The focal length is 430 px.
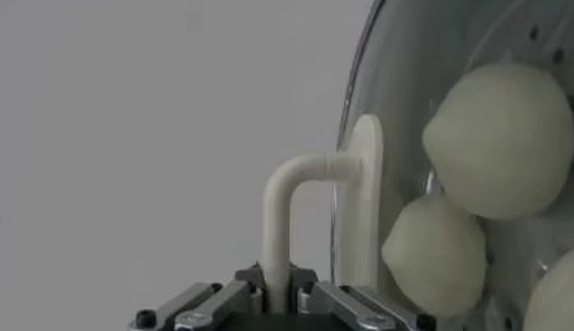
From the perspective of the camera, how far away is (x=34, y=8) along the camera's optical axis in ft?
1.55

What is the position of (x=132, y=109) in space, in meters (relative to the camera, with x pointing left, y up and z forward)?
(0.180, 0.065, 0.486)

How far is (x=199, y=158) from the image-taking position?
0.50 m

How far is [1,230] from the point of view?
47.7 centimetres

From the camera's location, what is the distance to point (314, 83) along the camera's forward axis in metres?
0.51

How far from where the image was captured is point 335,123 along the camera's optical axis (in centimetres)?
51.8

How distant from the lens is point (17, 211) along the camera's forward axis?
0.48 m

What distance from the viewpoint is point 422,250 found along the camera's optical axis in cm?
26.8

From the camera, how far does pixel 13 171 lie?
47.6 cm

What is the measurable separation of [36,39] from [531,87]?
19.44 inches

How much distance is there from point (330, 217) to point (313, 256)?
52 mm

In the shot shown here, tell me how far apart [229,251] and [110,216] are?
0.15 meters

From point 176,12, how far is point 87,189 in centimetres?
23.1

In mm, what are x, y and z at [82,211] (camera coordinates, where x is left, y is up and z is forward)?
(241, -54, 483)
